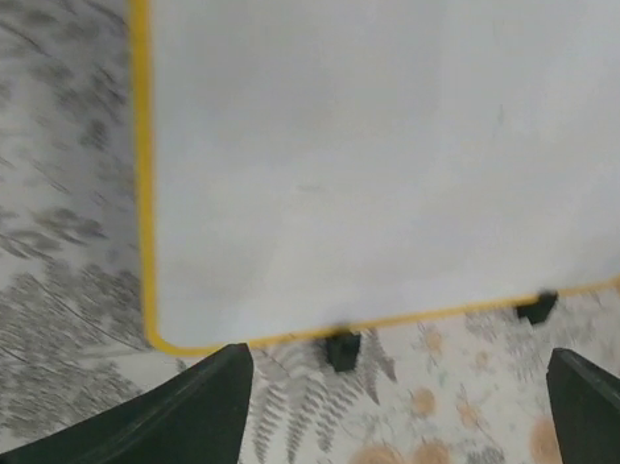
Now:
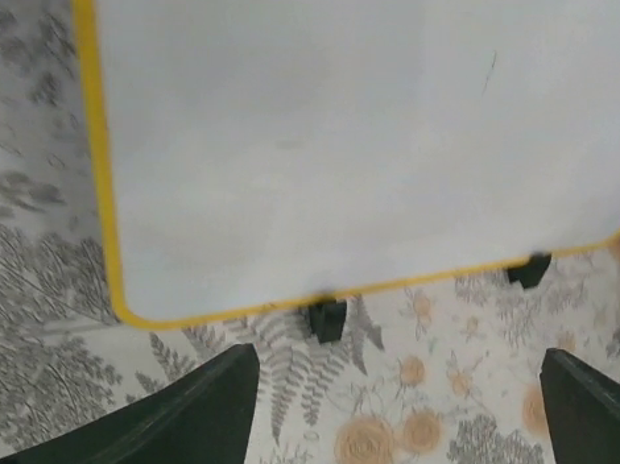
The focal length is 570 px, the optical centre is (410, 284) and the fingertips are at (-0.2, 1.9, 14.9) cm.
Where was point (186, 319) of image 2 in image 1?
[211, 346]
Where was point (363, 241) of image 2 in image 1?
[378, 278]
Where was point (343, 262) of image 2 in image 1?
[359, 296]
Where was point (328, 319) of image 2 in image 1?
[344, 350]
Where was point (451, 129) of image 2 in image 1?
[461, 176]
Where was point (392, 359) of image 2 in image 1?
[404, 390]
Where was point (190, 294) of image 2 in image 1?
[216, 322]
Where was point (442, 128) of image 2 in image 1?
[453, 174]
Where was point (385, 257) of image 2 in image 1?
[398, 292]
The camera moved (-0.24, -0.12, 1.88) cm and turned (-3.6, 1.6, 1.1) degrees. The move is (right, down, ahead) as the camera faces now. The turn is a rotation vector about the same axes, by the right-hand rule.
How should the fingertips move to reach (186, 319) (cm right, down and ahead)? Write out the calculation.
Match in image 1: (211, 346)
Lens distortion: small
Without the rotation = (211, 346) rotated by (3.6, -1.6, -1.1) degrees = (195, 314)
Parallax in x = 195 - 186 = 9 px, too small to triangulate
Estimated depth ~ 27.9 cm
Right of the camera = (x - centre x) * depth / focal length = (186 - 410) * 27.9 / 570 = -11.0 cm
Down from the camera = (y - centre y) * depth / focal length = (319 - 284) * 27.9 / 570 = 1.7 cm
From the fingertips = (right, down, depth) - fingertips = (-11.0, 1.7, 27.9) - (-0.2, 1.9, 14.9) = (-10.8, -0.2, 13.0) cm
Would the fingertips close on that exact spot? no
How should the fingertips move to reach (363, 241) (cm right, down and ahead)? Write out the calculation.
Match in image 1: (378, 278)
Lens distortion: small
Without the rotation = (378, 278) rotated by (3.6, -1.6, -1.1) degrees = (361, 243)
Parallax in x = 361 - 363 = -2 px, too small to triangulate
Estimated depth ~ 29.6 cm
Right of the camera = (x - centre x) * depth / focal length = (363 - 410) * 29.6 / 570 = -2.4 cm
Down from the camera = (y - centre y) * depth / focal length = (241 - 284) * 29.6 / 570 = -2.2 cm
From the fingertips = (right, down, depth) - fingertips = (-2.4, -2.2, 29.6) - (-0.2, 1.9, 14.9) = (-2.2, -4.1, 14.7) cm
Would the fingertips close on that exact spot? no
